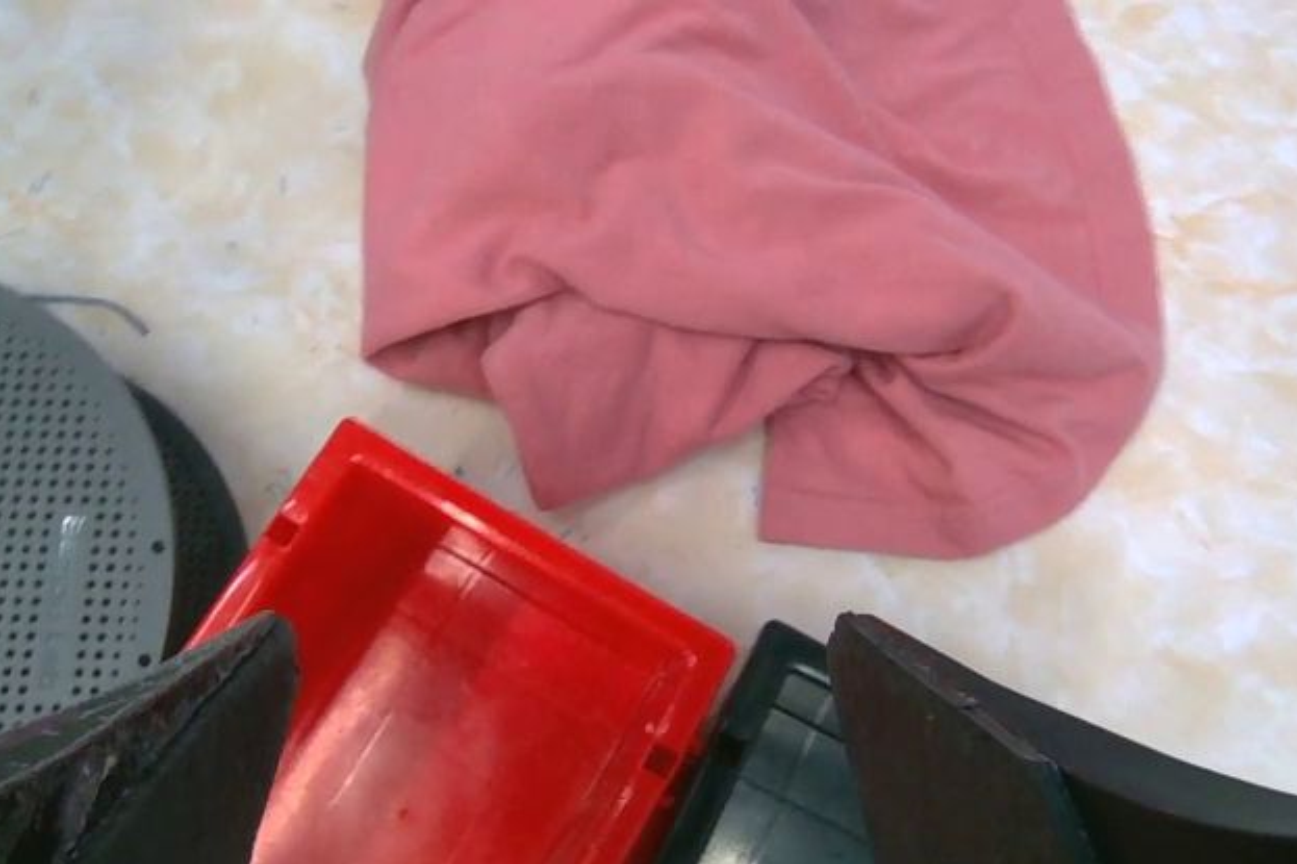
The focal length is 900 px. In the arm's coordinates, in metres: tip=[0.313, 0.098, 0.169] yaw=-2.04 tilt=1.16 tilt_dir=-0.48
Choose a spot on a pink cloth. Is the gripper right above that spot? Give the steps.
Pink cloth: at (742, 213)
Going straight down, the gripper lands at: (556, 701)
Error right in the picture ≈ 0.055 m
Error up in the picture ≈ 0.146 m
Picture right, in the arm's axes = (cos(yaw), sin(yaw)) = (cos(-2.04), sin(-2.04)) = (-0.452, -0.892)
Picture up, in the arm's axes = (-sin(yaw), cos(yaw)) = (0.892, -0.452)
Move = error right × picture right + error up × picture up = 0.055 × (-0.452, -0.892) + 0.146 × (0.892, -0.452) = (0.105, -0.115) m
New position = tip + move = (0.313, 0.098) + (0.105, -0.115) = (0.418, -0.017) m
Distance to move = √(0.105² + (-0.115)²) = 0.156 m
Lined up (within 0.02 m)? 0.156 ≥ 0.02, so no
